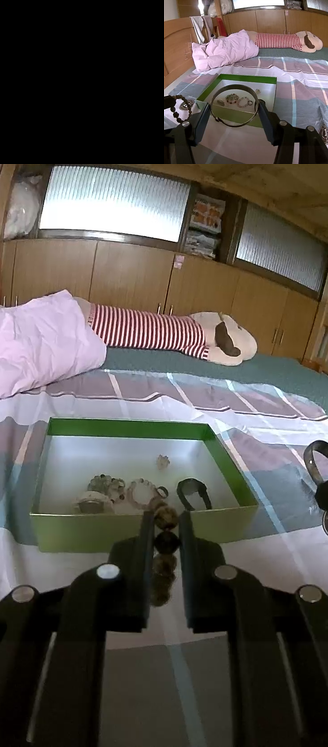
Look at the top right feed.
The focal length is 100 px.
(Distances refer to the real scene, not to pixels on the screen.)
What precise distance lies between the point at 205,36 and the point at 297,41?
0.978 meters

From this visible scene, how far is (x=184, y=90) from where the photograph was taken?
518 millimetres

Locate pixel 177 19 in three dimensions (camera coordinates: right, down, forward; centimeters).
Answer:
(-49.8, -46.5, 50.1)

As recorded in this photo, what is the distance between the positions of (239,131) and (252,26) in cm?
126.2

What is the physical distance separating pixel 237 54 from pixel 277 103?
50.9cm

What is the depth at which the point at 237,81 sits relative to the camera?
1.589 feet

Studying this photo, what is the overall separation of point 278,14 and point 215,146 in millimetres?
1400

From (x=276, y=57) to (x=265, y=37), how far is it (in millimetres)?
370

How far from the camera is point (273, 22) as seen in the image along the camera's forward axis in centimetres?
109.1

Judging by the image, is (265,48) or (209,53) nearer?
(209,53)

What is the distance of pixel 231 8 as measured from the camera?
43.42 inches

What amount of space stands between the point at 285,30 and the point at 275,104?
1.119 meters

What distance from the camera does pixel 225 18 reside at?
118.2 centimetres

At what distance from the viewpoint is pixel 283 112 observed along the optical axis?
13.43 inches

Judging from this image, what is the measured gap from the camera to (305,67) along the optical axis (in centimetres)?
60.3

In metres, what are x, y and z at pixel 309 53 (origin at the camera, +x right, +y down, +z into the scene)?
(0.643, -0.272, 0.824)

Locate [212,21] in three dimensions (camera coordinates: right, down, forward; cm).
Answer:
(-36.8, -70.2, 96.0)

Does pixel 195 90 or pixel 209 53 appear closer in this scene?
pixel 195 90

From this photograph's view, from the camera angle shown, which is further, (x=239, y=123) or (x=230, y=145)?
(x=239, y=123)

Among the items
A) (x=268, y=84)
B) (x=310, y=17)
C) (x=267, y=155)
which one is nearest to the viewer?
(x=267, y=155)

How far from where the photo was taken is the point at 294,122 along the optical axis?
29.6cm

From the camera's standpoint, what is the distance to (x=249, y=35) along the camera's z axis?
1.055 m

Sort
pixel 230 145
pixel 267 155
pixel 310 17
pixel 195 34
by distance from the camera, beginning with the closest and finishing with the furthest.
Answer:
pixel 267 155, pixel 230 145, pixel 195 34, pixel 310 17
